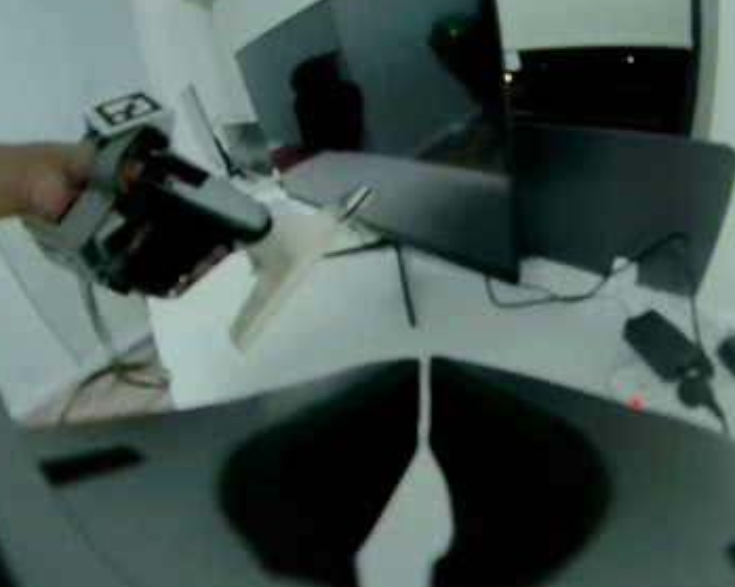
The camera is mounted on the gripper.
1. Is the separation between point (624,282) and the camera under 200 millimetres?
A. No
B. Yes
A. No
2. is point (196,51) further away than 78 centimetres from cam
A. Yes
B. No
A. Yes
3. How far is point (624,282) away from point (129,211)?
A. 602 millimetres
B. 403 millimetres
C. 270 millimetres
A. 602 millimetres
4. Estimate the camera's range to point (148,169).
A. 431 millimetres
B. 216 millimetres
B. 216 millimetres
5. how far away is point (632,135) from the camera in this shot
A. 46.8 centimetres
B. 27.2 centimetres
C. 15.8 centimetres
B. 27.2 centimetres
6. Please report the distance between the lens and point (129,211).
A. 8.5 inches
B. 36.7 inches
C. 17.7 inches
A. 8.5 inches
